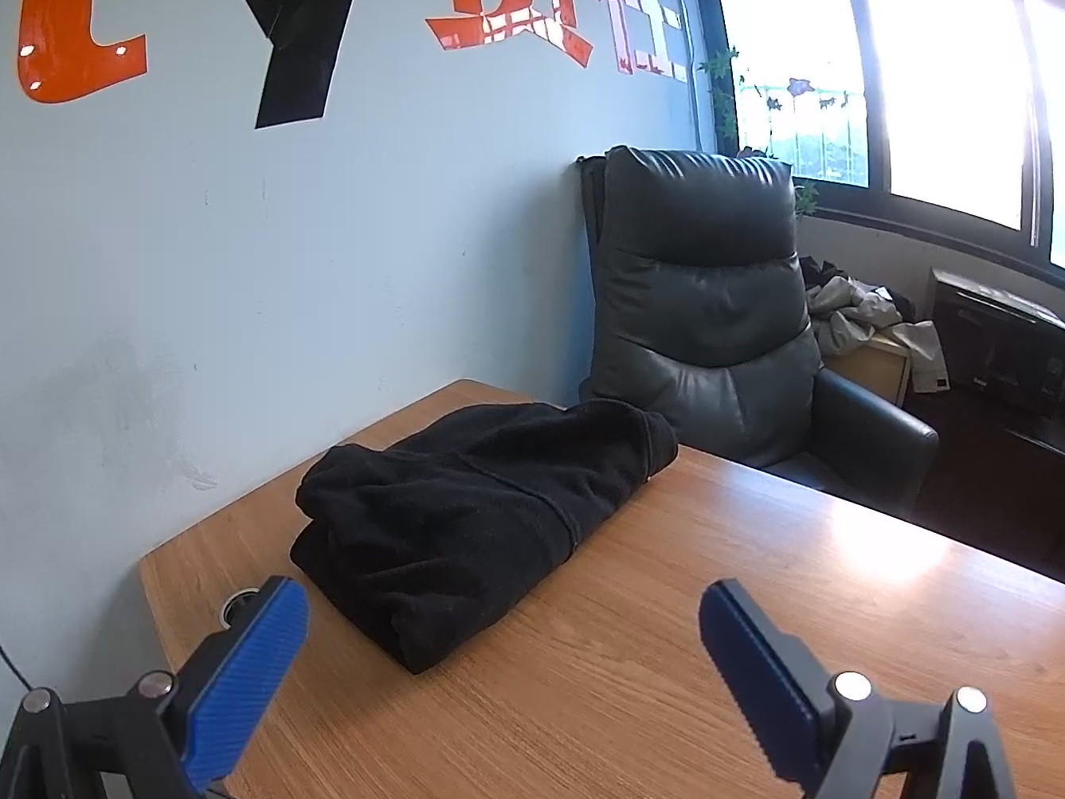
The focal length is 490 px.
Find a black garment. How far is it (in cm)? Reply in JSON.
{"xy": [483, 511], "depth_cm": 45.5}
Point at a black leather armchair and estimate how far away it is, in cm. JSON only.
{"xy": [714, 311], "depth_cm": 100.4}
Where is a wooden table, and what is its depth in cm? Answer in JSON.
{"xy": [640, 733], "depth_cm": 33.7}
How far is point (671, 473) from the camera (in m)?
0.63
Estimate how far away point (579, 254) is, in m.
1.12
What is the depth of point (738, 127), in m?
1.38
